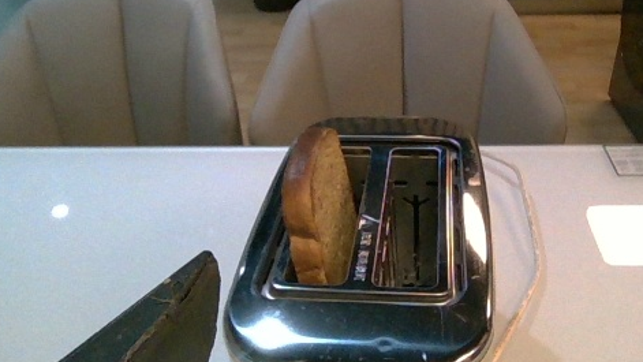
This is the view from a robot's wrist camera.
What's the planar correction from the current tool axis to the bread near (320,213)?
left 5.6 centimeters, down 13.0 centimeters
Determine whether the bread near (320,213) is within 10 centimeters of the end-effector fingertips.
no
